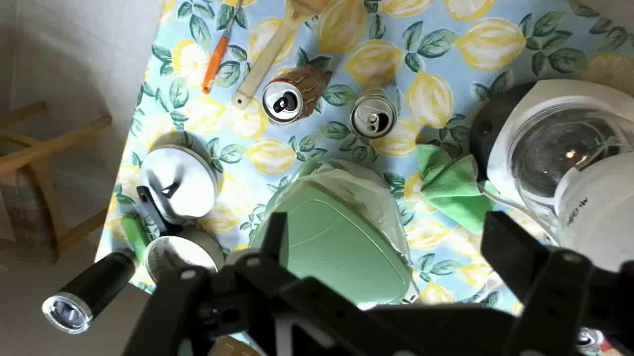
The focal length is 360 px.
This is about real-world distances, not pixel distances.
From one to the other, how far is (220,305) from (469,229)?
0.602 metres

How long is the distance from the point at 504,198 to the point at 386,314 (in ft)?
1.881

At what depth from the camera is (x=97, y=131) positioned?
1.453 metres

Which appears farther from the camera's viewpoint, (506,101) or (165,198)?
(165,198)

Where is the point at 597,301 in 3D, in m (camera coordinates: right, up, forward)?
(0.086, -0.038, 0.113)

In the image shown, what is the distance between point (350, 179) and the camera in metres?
0.444

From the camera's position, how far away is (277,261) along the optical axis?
0.121 metres

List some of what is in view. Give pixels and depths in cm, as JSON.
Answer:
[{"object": "white coffee maker", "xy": [594, 207], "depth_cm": 31.4}, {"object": "wooden fork", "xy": [262, 64], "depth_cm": 58.7}, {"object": "silver can", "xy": [373, 115], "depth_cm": 43.7}, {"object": "orange can", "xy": [301, 94], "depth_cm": 44.8}, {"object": "white pot lid", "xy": [181, 181], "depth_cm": 68.8}, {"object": "green cloth", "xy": [449, 186], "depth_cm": 57.1}]

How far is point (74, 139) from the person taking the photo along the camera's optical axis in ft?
4.458

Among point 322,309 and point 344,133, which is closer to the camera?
point 322,309

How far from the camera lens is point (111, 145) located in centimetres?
159.4

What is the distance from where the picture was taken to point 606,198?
1.014 ft

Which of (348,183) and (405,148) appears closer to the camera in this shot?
(348,183)

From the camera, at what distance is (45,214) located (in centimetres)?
129.8

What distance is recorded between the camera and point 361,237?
16.60 inches

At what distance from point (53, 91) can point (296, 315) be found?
1875mm

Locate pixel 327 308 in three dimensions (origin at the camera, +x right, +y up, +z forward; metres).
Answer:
(0.002, -0.031, 0.087)

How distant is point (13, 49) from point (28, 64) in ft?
0.241
